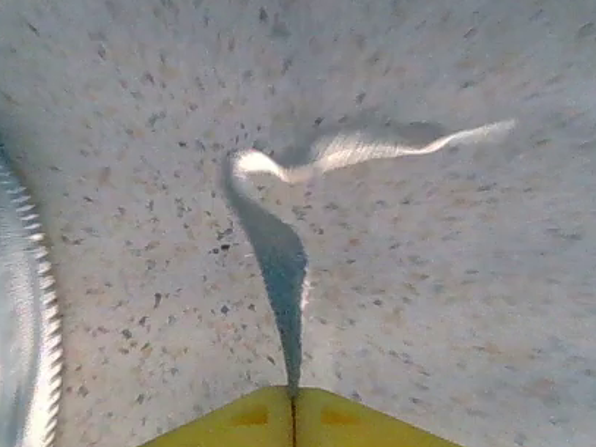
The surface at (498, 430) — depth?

19.3 cm.

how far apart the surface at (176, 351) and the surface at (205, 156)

6.4 cm.

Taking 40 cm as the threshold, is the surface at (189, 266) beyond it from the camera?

Nope.

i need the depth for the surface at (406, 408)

19.2 cm.

